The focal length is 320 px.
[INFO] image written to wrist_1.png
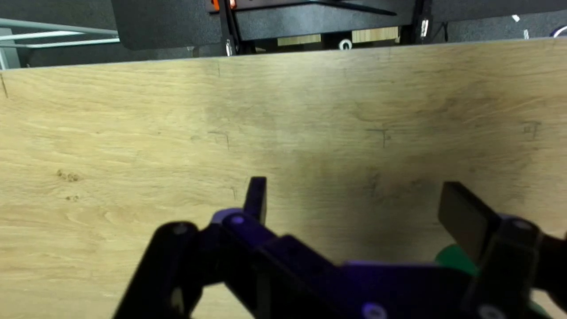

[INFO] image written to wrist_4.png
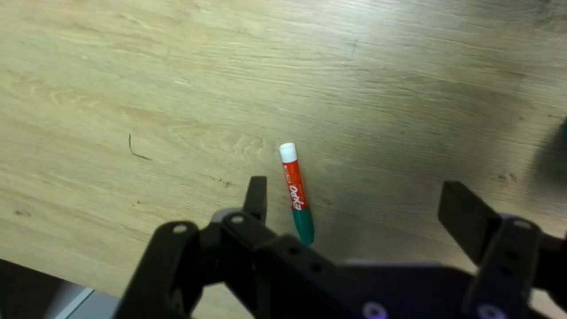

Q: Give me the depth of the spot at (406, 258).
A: 390 mm or so.
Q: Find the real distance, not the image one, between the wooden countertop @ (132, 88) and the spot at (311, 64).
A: It comes to 206 mm.
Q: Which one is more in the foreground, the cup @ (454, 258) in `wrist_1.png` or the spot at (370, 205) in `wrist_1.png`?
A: The cup @ (454, 258) in `wrist_1.png` is nearer the lens.
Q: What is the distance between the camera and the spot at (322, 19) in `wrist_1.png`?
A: The camera is 413 mm from the spot at (322, 19) in `wrist_1.png`.
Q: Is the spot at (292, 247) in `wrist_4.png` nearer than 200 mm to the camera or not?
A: Yep.
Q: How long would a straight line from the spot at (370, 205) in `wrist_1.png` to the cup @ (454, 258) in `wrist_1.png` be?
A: About 85 mm.
